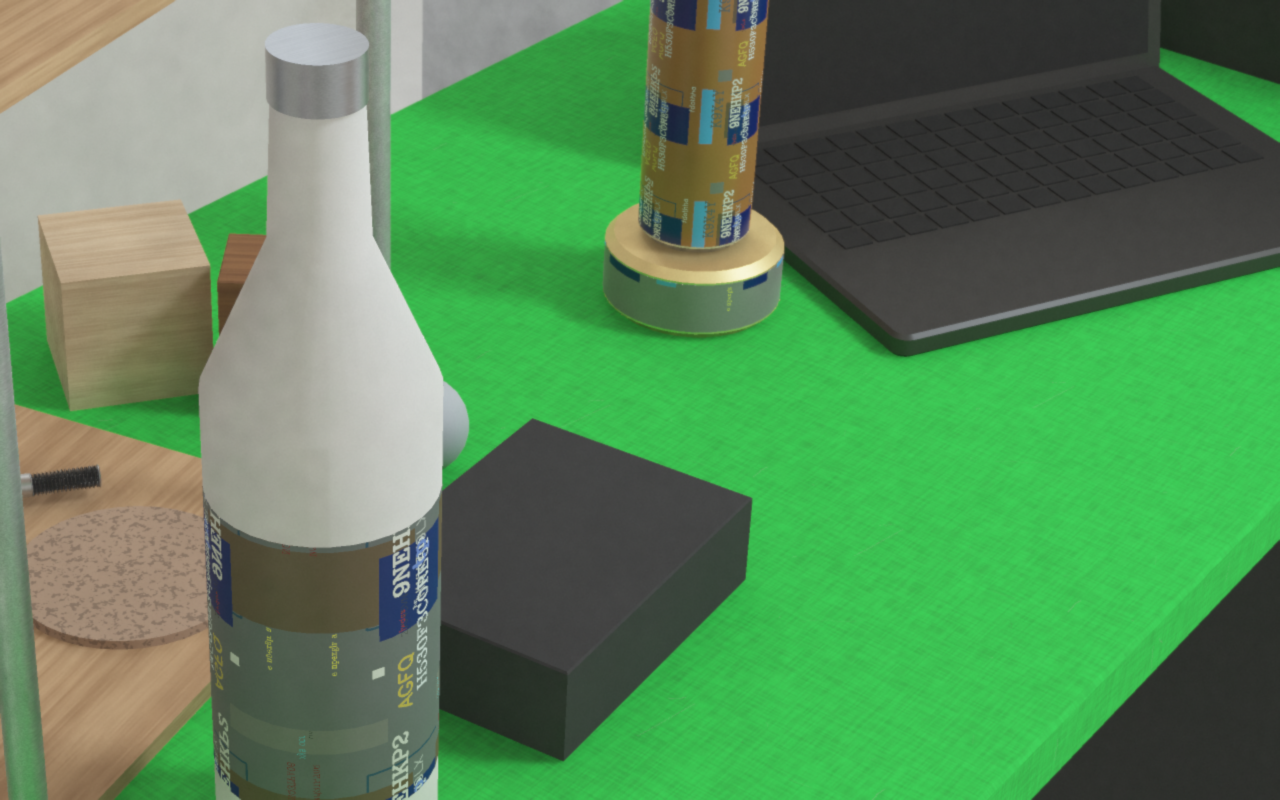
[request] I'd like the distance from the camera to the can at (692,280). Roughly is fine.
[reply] roughly 1.2 meters
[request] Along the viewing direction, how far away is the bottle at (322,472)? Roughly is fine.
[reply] roughly 0.8 meters
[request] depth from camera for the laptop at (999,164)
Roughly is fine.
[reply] roughly 1.4 meters
